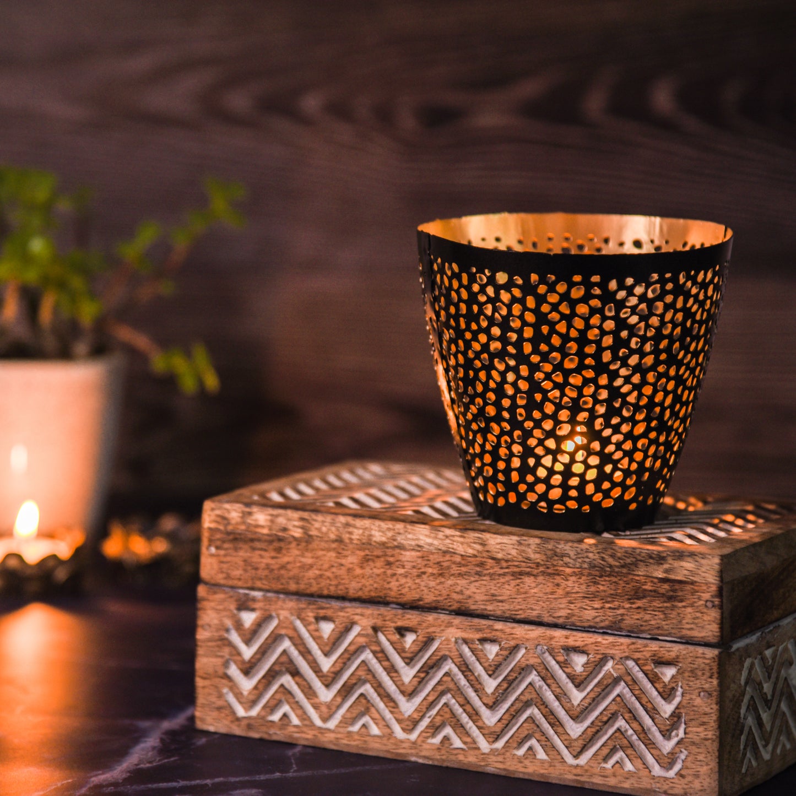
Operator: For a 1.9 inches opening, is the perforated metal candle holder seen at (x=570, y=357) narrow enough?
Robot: Nope
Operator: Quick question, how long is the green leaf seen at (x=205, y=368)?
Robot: ~0.8 inches
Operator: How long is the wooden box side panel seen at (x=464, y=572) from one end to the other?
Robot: ~5.5 inches
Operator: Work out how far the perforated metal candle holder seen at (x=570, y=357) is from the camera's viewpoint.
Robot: ~18.6 inches
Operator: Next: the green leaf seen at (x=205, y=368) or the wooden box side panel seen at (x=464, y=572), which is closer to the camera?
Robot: The wooden box side panel
